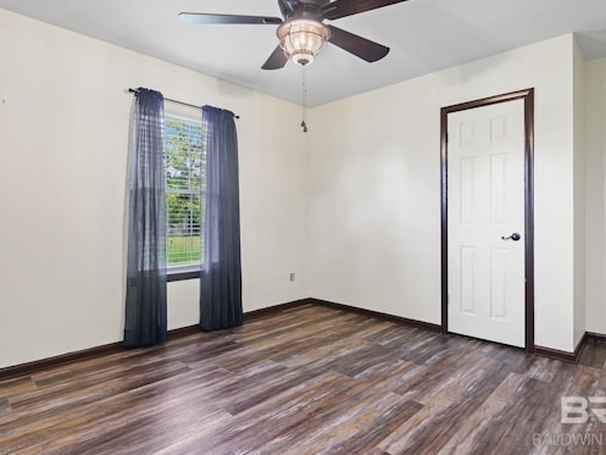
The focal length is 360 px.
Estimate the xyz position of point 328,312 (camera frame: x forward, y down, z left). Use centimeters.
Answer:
(467, 109, -33)

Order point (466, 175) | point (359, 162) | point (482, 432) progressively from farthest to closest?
point (359, 162), point (466, 175), point (482, 432)

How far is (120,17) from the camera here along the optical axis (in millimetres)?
2743

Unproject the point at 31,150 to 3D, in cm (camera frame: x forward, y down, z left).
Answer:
(278, -62, 217)

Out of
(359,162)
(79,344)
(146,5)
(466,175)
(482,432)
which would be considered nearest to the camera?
(482,432)

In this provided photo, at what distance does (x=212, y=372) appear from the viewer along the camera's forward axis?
286cm

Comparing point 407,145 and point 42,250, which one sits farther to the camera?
point 407,145

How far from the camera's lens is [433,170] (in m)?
3.94

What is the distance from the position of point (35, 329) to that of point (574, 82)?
4.95 meters

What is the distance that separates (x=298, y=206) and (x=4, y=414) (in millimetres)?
3642

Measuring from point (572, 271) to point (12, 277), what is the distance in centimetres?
455

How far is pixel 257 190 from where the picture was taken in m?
4.49

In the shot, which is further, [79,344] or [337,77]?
[337,77]

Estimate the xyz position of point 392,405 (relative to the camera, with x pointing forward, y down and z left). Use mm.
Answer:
(2394, 1155, -577)

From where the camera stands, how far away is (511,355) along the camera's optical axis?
3.26 meters

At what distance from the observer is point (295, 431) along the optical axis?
2.10 m

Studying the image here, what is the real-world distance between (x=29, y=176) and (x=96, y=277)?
988 millimetres

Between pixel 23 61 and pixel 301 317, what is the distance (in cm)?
367

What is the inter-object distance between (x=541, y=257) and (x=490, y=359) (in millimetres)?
1006

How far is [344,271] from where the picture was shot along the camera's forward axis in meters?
4.80

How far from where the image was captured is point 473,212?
12.0 ft

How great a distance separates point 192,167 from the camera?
3830mm

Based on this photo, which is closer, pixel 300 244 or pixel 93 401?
pixel 93 401
